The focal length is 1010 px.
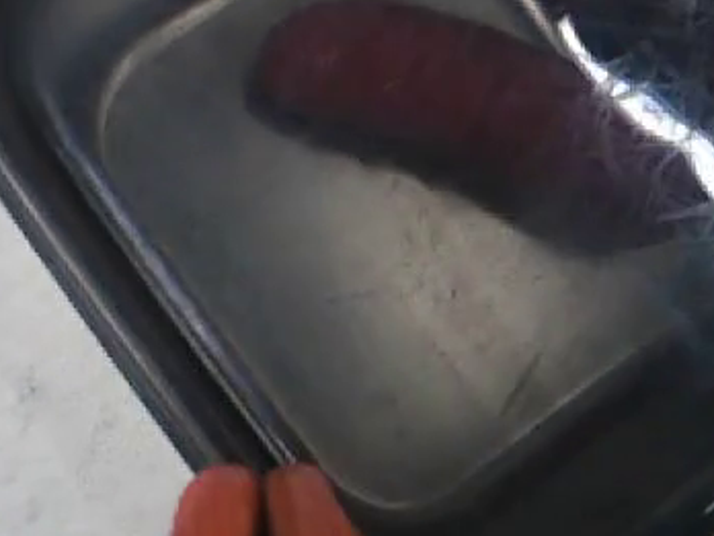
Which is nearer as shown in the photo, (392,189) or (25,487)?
(25,487)

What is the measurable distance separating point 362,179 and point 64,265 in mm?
89

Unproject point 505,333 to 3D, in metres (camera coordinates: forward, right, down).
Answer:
(0.219, 0.031, 0.014)

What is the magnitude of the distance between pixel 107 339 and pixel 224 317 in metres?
0.066

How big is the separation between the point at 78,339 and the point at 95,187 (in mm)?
32

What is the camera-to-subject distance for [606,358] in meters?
0.223

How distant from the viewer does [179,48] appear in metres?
0.213

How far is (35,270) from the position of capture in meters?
0.202

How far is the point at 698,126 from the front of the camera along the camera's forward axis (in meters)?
0.218

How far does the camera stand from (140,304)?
0.476 feet

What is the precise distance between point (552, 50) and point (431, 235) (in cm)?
5.0

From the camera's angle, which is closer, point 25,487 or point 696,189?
point 25,487

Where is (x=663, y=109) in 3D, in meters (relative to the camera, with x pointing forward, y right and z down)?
(0.217, 0.062, -0.032)

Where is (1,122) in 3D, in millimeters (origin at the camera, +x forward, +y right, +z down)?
(143, -52, -21)

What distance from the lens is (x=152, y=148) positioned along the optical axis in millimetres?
210

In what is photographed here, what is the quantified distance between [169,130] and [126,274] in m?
0.072

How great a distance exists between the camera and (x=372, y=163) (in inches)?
8.59

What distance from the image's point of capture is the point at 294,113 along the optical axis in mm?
215

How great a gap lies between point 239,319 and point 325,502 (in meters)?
0.108

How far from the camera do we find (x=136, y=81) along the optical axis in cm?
21.1
